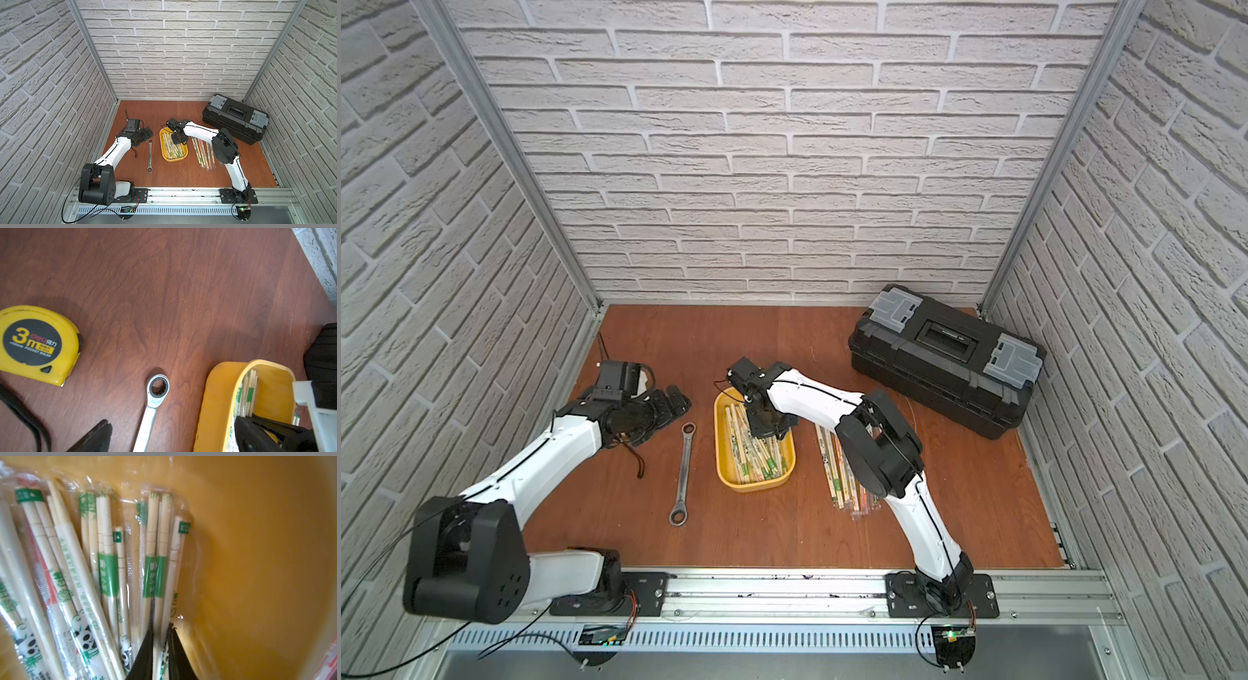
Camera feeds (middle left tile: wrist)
Question: Where's the yellow tape measure at (30, 343) relative to you, gripper frame, all three ways?
A: left: 4.4 inches / down: 1.7 inches / forward: 1.2 inches
B: right: 4.4 inches / down: 1.7 inches / forward: 1.2 inches
C: right: 4.4 inches / up: 1.7 inches / forward: 1.2 inches
D: left: 4.4 inches / up: 1.7 inches / forward: 1.2 inches
Answer: D: left: 4.4 inches / up: 1.7 inches / forward: 1.2 inches

Question: Is the silver wrench at (152, 403) left or right of the robot hand?
A: left
B: right
Answer: A: left

Question: What is the forward (approach-axis) distance from the jaw tips to the silver wrench at (152, 403)?
A: 0.8 inches
B: 0.5 inches
C: 1.3 inches
D: 2.2 inches
Answer: D: 2.2 inches

